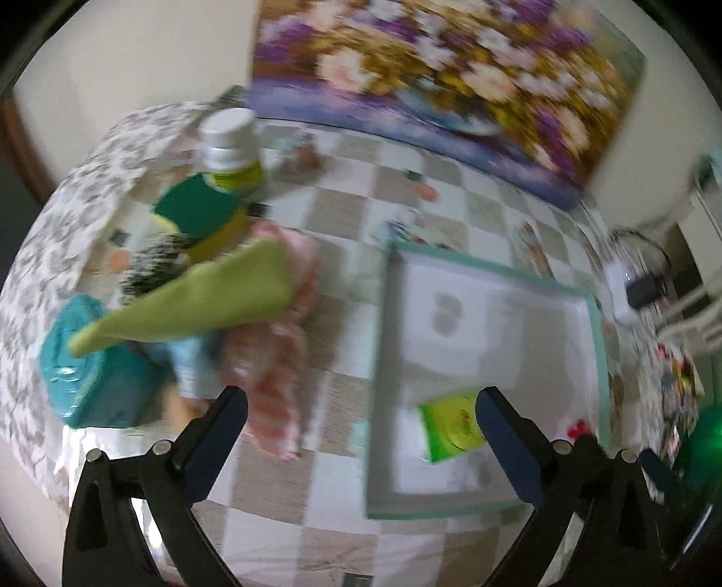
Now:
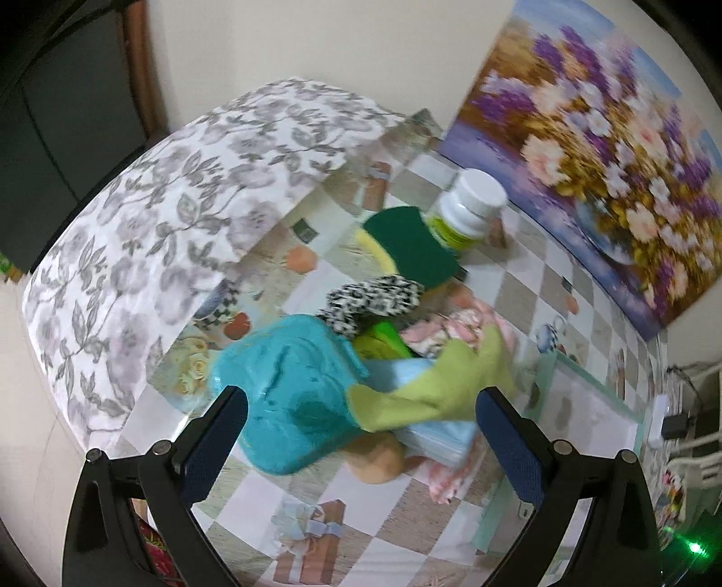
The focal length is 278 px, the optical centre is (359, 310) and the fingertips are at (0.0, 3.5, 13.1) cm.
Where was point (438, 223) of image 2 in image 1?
[213, 175]
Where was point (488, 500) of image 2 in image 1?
[359, 446]
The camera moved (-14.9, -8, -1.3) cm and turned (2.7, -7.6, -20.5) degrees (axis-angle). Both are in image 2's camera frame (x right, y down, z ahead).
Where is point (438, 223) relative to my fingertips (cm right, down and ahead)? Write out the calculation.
In image 1: (213, 175)
Lens distortion: too large to triangulate
Depth ≈ 27.0 cm
Right of the camera ≈ 8.2 cm
Down from the camera ≈ -9.0 cm
From the fingertips = (right, down, depth) - fingertips = (8.2, -9.0, 27.0) - (0.0, 3.5, 13.1) = (8.2, -12.5, 13.9) cm
Between the fingers? no
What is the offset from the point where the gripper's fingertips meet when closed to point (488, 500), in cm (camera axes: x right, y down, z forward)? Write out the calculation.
In image 1: (359, 446)
Lens distortion: too large to triangulate
Depth ≈ 21.6 cm
Right of the camera ≈ 13.4 cm
Down from the camera ≈ 19.7 cm
From the fingertips = (right, down, depth) - fingertips = (13.4, 19.7, 21.6) - (0.0, 3.5, 13.1) = (13.4, 16.2, 8.5) cm
Between the fingers? no
